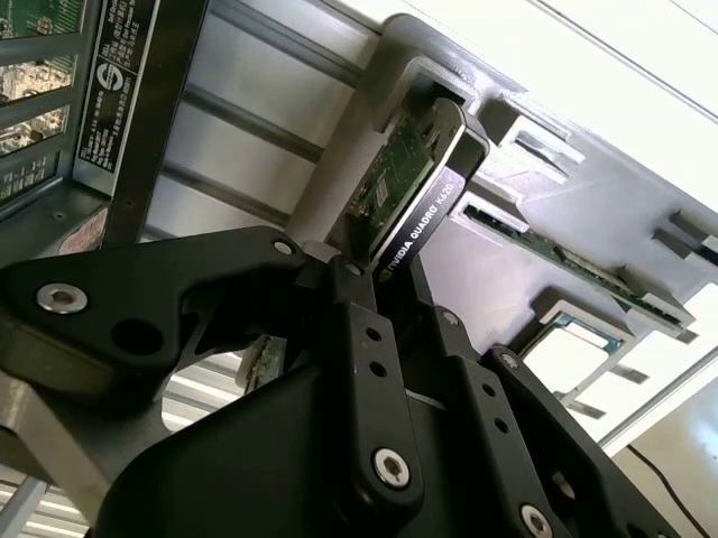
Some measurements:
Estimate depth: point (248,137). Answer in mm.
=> 207 mm
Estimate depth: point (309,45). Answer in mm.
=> 187 mm
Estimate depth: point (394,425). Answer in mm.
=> 70 mm
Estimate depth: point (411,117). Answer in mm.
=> 156 mm
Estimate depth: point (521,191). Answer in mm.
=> 211 mm
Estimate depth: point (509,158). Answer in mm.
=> 203 mm
